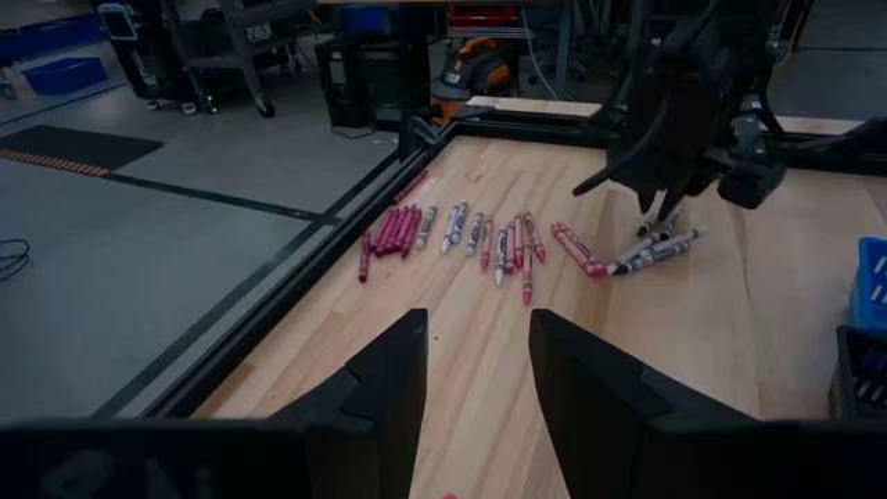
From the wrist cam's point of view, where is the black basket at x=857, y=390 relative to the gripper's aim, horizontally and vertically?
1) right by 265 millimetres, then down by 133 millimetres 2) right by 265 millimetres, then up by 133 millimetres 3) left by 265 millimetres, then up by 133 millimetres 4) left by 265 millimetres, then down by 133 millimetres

1) right by 265 millimetres, then down by 133 millimetres

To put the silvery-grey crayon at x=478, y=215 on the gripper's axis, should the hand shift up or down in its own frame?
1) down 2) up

1) down

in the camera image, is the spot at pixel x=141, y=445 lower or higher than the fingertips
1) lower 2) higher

1) lower

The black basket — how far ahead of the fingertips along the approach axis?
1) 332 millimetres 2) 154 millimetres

2) 154 millimetres

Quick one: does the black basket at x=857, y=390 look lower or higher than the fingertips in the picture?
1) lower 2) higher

1) lower

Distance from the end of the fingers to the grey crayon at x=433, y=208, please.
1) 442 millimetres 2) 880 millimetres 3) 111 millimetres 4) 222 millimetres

1) 442 millimetres

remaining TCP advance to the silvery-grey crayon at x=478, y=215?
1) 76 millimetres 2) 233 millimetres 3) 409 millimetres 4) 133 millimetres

3) 409 millimetres

